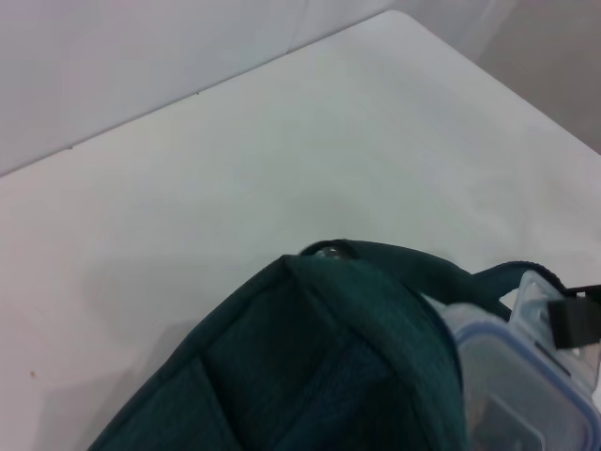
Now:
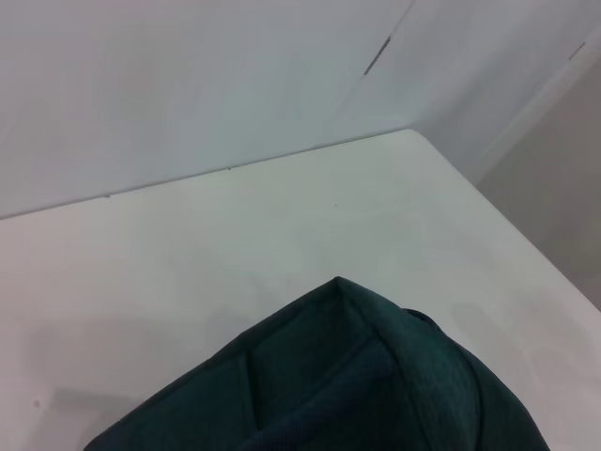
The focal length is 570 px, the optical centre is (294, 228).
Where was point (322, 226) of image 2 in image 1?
[307, 136]
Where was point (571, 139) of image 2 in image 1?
out of view
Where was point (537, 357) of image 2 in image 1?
[554, 228]
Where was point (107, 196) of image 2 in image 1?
[69, 148]
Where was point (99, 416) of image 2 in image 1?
[100, 374]
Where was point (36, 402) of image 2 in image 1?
[33, 372]
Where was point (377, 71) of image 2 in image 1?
out of view
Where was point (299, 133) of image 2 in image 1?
[265, 39]
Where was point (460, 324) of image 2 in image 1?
[468, 210]
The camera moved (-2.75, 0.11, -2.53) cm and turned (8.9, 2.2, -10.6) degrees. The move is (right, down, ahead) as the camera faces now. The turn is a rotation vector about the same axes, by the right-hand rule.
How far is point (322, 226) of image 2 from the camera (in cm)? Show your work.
Match in image 1: (307, 136)
Lens distortion: small
With the camera's turn undone = (307, 136) rotated by (-8.9, -2.2, 10.6) degrees = (294, 227)
Disparity in x = 294 - 322 = -28 px
Pixels from centre = 294 - 294 = 0 px
Depth = (focal length * move right - pixels from centre * move ahead) / disparity = (570 * (-2.75) - 0 * (-2.53)) / (-28) = (-1567.5 - 0) / (-28) = -1567.5 / (-28) = 56.0 cm
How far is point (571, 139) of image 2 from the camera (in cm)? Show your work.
Match in image 1: out of view, so can't triangulate
Depth ≈ 134.5 cm
